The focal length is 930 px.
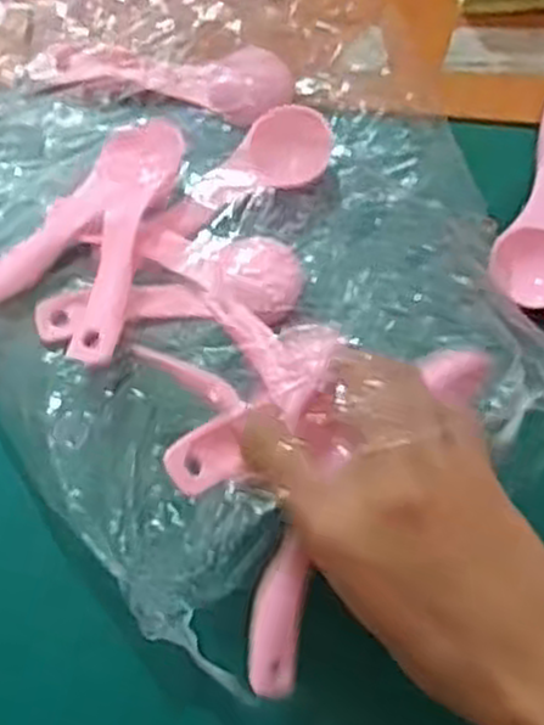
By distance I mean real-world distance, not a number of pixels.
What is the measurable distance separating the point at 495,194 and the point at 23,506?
250 millimetres

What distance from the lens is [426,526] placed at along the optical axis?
282 mm

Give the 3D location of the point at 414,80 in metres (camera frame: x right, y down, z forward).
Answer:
(0.062, -0.123, 0.458)

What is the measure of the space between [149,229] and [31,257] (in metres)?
0.052

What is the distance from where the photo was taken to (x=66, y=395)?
391mm

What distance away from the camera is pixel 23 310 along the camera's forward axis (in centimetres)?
40.3

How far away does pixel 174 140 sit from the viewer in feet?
1.348

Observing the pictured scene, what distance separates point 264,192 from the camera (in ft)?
1.371

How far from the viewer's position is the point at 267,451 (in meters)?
0.298

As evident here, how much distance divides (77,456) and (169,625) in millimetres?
85

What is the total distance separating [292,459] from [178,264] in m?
0.136

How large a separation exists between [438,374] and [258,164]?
13.0cm

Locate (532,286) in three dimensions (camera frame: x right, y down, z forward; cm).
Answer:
(10.8, -2.9, 41.8)

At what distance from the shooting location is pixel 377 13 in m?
0.471

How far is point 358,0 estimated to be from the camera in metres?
0.470

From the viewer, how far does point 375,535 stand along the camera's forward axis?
11.16 inches

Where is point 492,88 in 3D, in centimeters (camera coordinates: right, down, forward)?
(9.7, -12.0, 46.3)
